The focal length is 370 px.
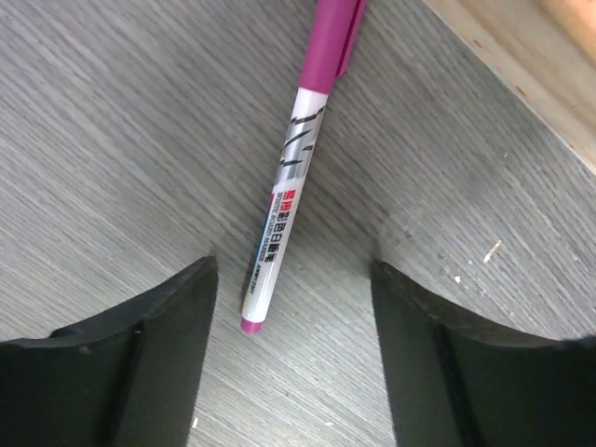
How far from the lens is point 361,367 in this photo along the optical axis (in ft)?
0.57

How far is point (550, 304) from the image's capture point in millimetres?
160

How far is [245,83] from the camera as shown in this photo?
0.12 meters

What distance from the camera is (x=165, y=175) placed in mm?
136

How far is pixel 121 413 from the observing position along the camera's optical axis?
0.07 m

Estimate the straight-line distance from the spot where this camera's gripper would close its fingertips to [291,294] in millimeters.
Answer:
15

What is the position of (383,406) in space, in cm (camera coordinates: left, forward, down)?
(-4.3, 18.4, 9.2)

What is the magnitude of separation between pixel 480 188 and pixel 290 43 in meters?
0.09

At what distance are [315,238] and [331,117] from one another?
0.155 ft

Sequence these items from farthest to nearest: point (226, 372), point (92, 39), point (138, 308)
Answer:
point (226, 372), point (92, 39), point (138, 308)

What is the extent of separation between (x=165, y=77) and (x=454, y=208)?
116 millimetres

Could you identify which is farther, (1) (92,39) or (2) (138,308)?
(1) (92,39)

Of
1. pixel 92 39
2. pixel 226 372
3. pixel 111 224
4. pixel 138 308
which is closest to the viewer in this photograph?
pixel 138 308

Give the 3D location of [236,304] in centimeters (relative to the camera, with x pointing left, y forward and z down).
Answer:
(2.7, 15.9, 3.5)

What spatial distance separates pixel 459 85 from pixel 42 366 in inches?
5.32

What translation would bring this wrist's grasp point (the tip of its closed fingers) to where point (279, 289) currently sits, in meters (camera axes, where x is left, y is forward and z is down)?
(0.006, 0.007, 0.010)

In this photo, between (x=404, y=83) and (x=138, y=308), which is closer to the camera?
(x=138, y=308)

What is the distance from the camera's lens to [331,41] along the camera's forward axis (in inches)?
4.34

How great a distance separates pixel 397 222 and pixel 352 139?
3.8 centimetres

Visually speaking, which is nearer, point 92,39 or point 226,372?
point 92,39

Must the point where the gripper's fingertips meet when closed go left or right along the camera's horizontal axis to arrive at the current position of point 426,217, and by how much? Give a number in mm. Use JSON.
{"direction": "right", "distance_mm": 53}

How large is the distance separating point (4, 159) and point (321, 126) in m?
0.12

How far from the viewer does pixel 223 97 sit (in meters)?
0.13

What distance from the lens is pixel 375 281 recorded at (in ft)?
0.46

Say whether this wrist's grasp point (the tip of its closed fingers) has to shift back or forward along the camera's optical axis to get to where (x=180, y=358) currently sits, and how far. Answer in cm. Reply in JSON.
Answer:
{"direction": "back", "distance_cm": 4.8}

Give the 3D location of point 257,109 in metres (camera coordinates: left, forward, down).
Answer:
(0.014, 0.127, -0.040)

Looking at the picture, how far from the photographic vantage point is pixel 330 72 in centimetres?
11.4
